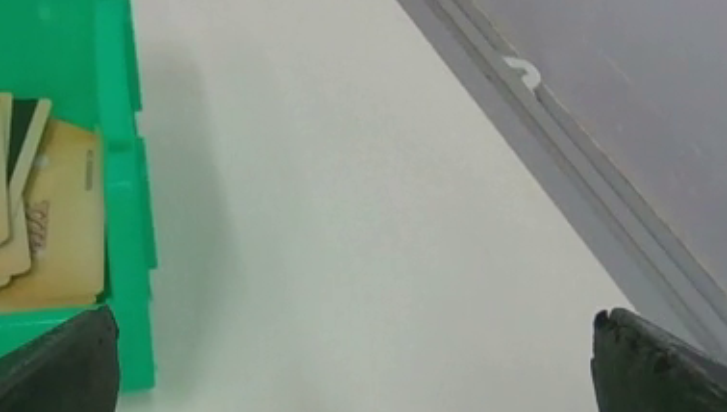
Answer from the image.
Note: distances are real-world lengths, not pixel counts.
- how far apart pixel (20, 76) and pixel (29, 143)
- 35 mm
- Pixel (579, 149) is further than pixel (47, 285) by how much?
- 146 mm
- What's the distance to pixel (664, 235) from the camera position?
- 413 mm
